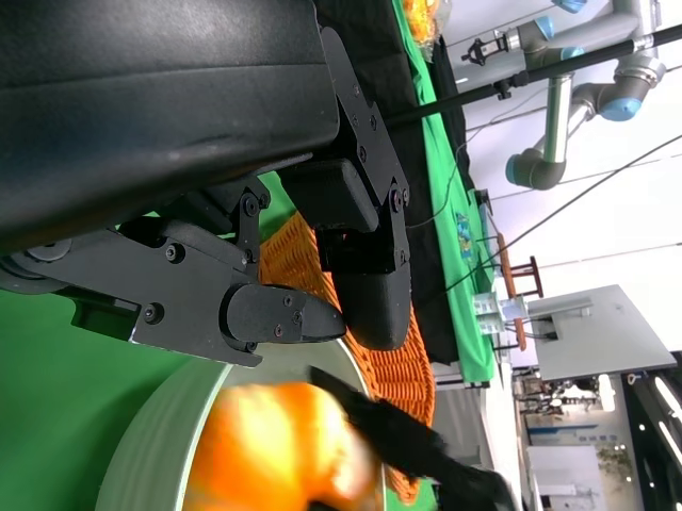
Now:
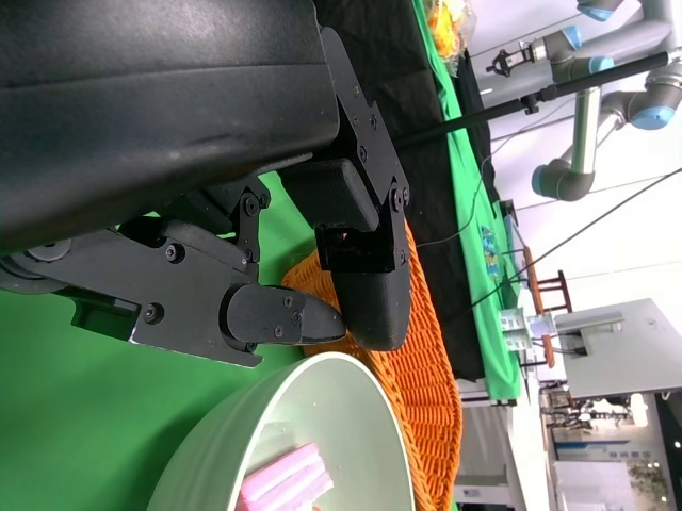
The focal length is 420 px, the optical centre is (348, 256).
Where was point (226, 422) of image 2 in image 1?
[188, 377]
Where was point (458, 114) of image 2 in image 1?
[433, 99]
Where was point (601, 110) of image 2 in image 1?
[572, 101]
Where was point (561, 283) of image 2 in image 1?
[532, 269]
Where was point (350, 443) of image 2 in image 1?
hidden
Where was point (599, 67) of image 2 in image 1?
[570, 55]
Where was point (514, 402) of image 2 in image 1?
[487, 384]
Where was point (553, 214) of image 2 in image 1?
[523, 201]
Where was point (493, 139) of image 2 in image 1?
[468, 130]
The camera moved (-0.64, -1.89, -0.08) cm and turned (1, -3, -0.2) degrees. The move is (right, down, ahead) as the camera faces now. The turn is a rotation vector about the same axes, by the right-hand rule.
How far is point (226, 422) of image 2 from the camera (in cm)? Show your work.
Match in image 1: (188, 377)
Lens distortion: small
Without the rotation = (188, 377) rotated by (-1, 3, 0.2) degrees = (212, 382)
Shift in y = 382 - 422 = -40 px
Pixels from centre = 382 - 256 = 126 px
Depth = (focal length · move down - pixels from centre · move ahead) / shift = (420 · (-1.89) - 126 · (-0.08)) / (-40) = (-793.8 - (-10.08)) / (-40) = -783.72 / (-40) = 19.6 cm
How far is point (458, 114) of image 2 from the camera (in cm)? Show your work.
Match in image 1: (433, 99)
Lens distortion: small
Without the rotation = (433, 99) rotated by (-1, 3, 0.2) degrees = (456, 106)
Shift in y = 106 - 114 = -8 px, too small to triangulate
Estimated depth ≈ 101.7 cm
